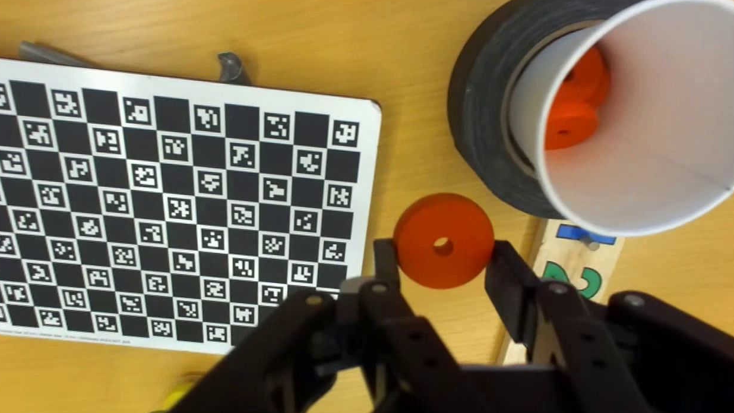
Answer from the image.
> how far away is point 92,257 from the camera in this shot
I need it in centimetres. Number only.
29.1
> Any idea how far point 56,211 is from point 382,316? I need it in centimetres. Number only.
26.3
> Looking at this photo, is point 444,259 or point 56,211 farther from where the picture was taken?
point 56,211
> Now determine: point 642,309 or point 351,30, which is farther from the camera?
point 351,30
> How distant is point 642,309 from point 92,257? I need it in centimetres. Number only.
31.1
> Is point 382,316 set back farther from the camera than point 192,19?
No
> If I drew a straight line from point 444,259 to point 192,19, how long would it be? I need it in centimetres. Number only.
20.1
